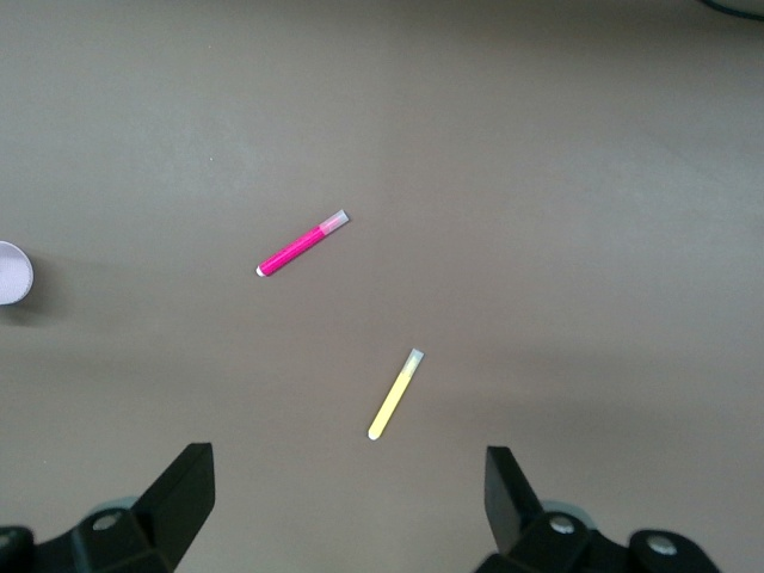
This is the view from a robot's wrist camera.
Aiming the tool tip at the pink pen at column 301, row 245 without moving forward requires 9 centimeters left and 6 centimeters up.
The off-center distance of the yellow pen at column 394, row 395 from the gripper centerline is 3 centimeters right.
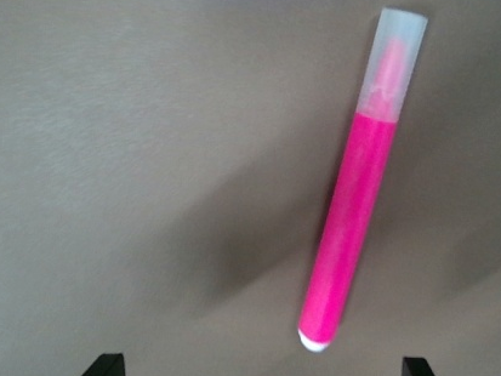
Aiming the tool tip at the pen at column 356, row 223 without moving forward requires 3 centimeters right and 5 centimeters up.
